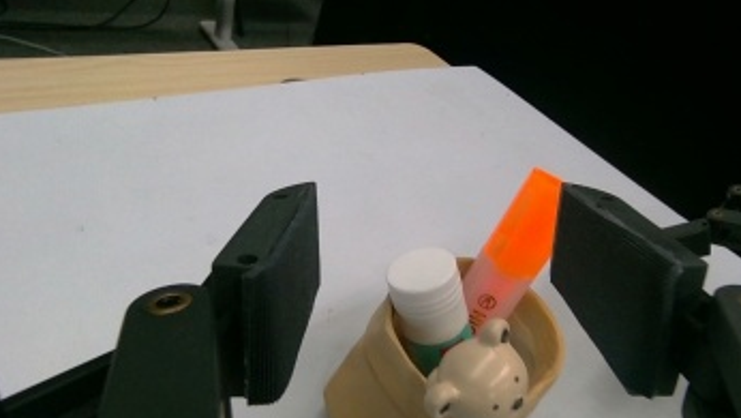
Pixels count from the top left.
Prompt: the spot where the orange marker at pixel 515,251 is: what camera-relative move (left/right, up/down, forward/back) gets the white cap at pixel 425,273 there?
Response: right: 3.6 centimetres / up: 0.6 centimetres / forward: 2.1 centimetres

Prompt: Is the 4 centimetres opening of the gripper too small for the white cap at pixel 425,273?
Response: no

